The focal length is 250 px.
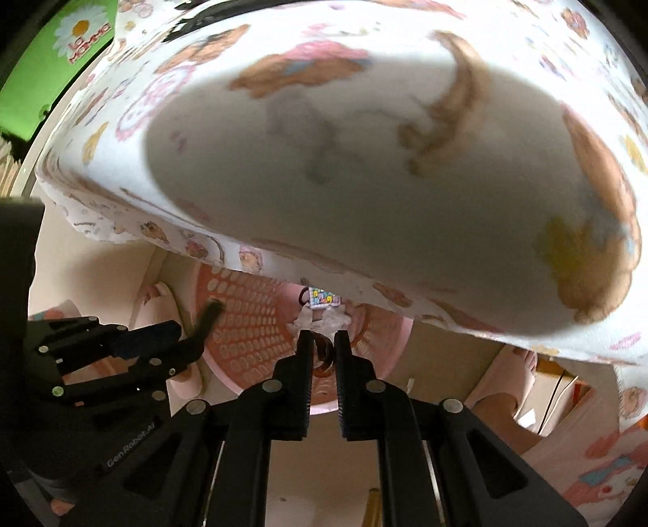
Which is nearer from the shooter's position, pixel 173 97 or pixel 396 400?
pixel 173 97

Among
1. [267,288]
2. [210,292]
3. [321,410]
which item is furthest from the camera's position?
[267,288]

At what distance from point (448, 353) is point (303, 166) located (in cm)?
44.8

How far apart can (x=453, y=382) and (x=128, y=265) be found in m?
0.695

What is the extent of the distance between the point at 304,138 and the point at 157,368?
0.132 m

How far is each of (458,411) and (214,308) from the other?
0.562 feet

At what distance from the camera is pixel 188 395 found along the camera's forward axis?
435mm

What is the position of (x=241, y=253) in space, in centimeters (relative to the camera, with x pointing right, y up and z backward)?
(-6.3, 1.5, -18.1)

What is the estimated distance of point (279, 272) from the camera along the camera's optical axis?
0.573ft

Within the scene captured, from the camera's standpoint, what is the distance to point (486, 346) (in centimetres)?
37.5

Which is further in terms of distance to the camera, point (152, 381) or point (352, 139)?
point (152, 381)

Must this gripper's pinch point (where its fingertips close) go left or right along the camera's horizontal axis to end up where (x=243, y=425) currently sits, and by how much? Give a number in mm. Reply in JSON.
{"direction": "left", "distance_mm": 23}

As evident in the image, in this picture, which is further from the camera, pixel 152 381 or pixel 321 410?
pixel 321 410

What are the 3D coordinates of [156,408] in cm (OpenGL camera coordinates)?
(-7.4, -5.9, -7.9)

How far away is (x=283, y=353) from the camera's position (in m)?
0.373

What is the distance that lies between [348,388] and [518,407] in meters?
0.408

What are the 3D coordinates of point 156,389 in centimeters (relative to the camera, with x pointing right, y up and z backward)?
(-8.7, -6.0, -9.7)

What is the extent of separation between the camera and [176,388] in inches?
16.70

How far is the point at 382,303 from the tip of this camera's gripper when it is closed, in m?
0.039

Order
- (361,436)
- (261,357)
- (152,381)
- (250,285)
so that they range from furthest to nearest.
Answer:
(250,285) > (261,357) > (152,381) > (361,436)

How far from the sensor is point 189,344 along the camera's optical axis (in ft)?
0.466

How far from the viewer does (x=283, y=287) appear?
457 mm

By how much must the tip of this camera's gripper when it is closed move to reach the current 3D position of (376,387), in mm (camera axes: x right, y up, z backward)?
(16, -1, 54)

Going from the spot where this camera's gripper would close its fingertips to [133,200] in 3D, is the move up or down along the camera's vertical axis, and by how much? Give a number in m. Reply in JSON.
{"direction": "up", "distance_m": 0.061}

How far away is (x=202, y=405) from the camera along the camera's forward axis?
0.063m

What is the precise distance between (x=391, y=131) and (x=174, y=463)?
0.081 metres

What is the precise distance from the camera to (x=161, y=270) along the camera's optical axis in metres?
0.526
